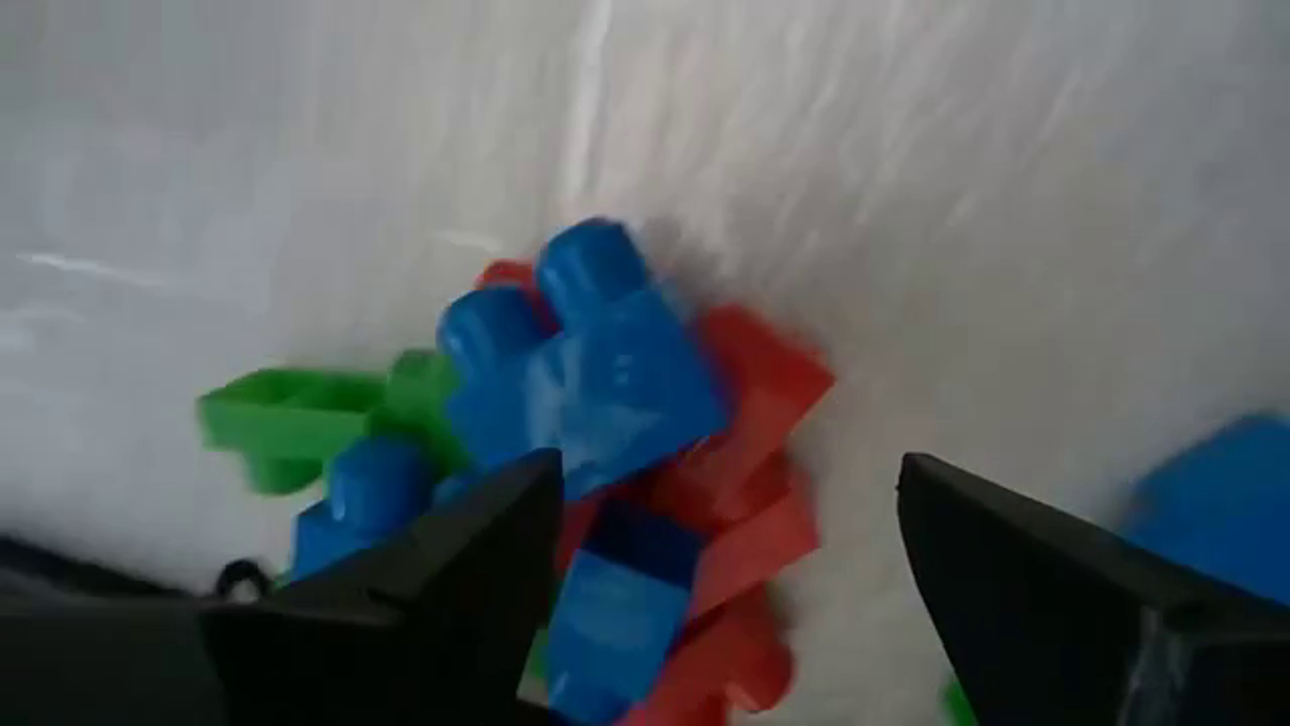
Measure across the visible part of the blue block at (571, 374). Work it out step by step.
Actual size ≈ 6.1 cm
Endpoints: (464, 442), (673, 312)
Size in the image = √((673 - 464)² + (442 - 312)²) = 246 px
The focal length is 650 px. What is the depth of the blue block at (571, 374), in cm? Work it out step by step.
Distance from the camera = focal length · actual size / size in the image = 650 · 6.1 / 246 = 16.1 cm
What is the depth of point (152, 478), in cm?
26.7
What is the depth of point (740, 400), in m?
0.179
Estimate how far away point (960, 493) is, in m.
0.085
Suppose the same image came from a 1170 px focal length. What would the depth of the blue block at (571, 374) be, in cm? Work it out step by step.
Distance from the camera = focal length · actual size / size in the image = 1170 · 6.1 / 246 = 29.0 cm
